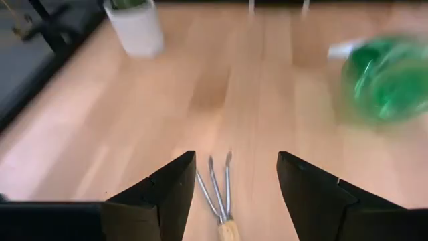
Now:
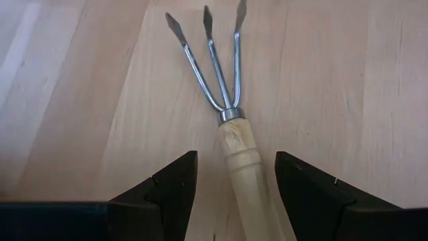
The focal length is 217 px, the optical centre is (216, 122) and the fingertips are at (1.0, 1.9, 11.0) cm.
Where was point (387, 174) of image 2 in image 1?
out of view
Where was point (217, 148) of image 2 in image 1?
[217, 240]
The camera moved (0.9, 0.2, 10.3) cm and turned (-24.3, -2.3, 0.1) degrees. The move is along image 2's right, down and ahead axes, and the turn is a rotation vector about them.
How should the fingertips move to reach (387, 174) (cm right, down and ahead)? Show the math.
In image 1: out of view, so can't triangulate
Depth by eye ≈ 10.7 cm
Right of the camera ≈ 8.6 cm
Down from the camera ≈ 2.6 cm
Offset = (right, down, depth) − fingertips = (8.6, 2.6, 10.7) − (1.0, 1.9, 11.0) = (7.6, 0.7, -0.3) cm
Between the fingers? no
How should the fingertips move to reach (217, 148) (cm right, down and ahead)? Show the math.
In image 1: (217, 240)
Lens distortion: small, but the shift is too small to rely on once the turn is undone
Depth by eye ≈ 11.9 cm
Right of the camera = (x − centre x) × depth ÷ focal length = (217 − 216) × 11.9 ÷ 217 = 0.1 cm
Down from the camera = (y − centre y) × depth ÷ focal length = (148 − 122) × 11.9 ÷ 217 = 1.4 cm
Offset = (right, down, depth) − fingertips = (0.1, 1.4, 11.9) − (1.0, 1.9, 11.0) = (-0.9, -0.5, 0.9) cm
Between the fingers? maybe
